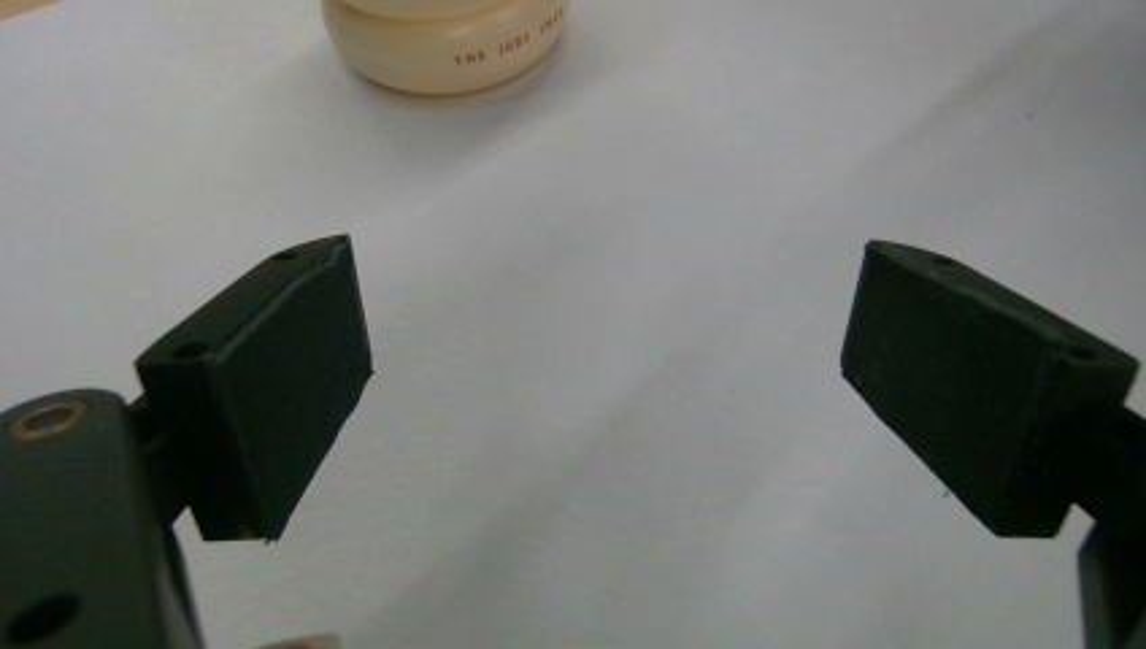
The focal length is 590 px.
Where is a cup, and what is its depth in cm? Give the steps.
Location: (447, 41)
Edge pixels: (339, 48), (547, 48)
Size in pixels = 547 - 339 = 208 px
True size ≈ 8.2 cm
Distance from the camera = focal length × true size / size in pixels = 590 × 8.2 / 208 = 23.3 cm
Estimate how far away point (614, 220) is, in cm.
20.5
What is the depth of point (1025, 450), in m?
0.068
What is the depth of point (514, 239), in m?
0.201
